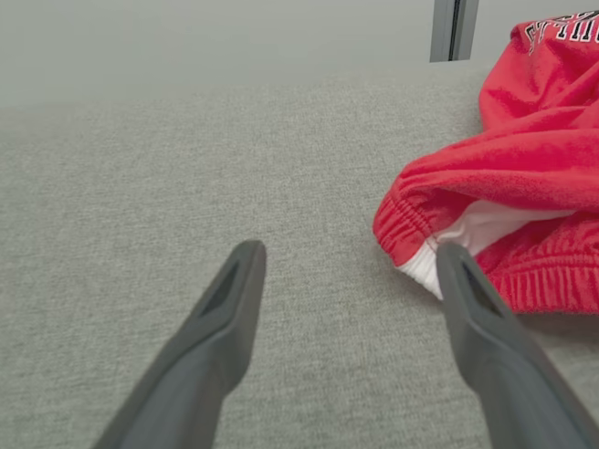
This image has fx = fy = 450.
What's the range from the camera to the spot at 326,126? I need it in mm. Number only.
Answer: 275
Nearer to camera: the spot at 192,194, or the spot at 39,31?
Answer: spot at 192,194
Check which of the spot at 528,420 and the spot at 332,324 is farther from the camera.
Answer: spot at 332,324
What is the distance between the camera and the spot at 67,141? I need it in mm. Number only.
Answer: 308
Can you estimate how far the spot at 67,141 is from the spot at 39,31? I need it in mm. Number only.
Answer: 430
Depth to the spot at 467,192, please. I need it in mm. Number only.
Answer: 149
